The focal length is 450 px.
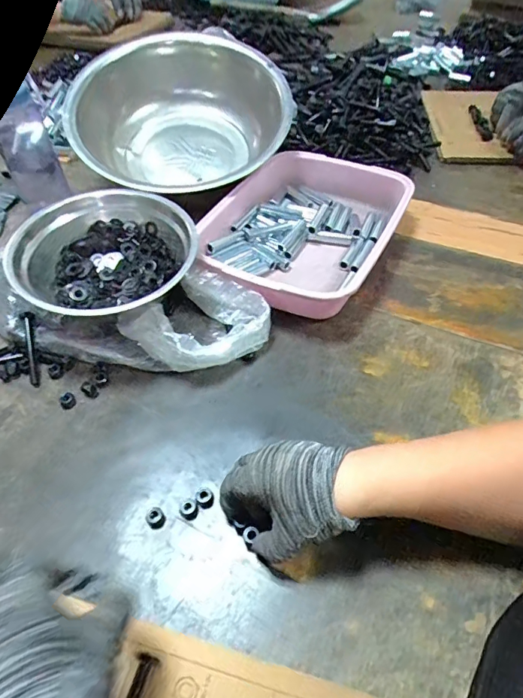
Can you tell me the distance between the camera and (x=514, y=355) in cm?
53.5

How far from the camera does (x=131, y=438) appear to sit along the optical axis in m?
0.479

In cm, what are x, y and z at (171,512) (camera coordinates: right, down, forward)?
(-8.4, 15.3, 42.2)

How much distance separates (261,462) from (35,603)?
0.582 feet

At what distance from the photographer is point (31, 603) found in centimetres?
25.4

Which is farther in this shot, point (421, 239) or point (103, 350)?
point (421, 239)

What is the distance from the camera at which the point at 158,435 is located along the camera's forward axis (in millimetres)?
479

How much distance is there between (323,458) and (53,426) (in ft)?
0.998

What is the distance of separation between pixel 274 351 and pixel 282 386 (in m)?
0.051

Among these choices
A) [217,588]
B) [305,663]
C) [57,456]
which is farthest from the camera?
[57,456]

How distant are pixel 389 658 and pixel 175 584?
0.582 feet

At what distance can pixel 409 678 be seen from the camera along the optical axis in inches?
13.20

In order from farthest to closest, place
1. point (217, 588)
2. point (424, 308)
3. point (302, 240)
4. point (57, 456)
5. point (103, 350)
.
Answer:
point (302, 240) → point (424, 308) → point (103, 350) → point (57, 456) → point (217, 588)

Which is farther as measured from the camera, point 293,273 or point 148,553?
point 293,273

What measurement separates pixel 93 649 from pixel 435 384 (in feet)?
1.340

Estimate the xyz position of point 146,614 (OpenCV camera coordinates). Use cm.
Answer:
(-9.2, 21.3, 36.2)

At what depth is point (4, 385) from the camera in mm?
527

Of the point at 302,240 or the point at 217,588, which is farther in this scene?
the point at 302,240

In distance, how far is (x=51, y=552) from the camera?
0.391 metres

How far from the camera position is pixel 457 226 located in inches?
28.34

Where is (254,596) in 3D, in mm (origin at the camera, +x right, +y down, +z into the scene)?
(-6, 205, 374)

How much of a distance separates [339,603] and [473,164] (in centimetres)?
77.4

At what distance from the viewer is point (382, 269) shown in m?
0.634
